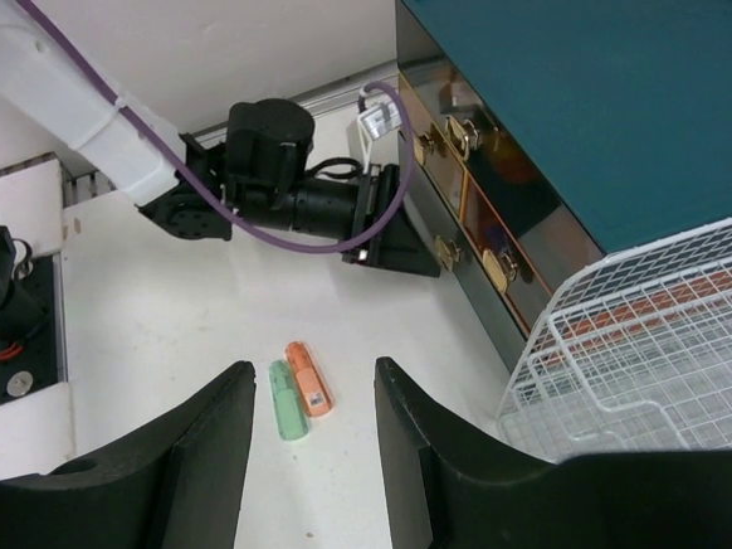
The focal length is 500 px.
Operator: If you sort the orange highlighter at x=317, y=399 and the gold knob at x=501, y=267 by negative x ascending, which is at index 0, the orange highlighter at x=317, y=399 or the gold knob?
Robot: the gold knob
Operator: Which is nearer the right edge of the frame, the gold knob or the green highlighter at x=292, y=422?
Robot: the gold knob
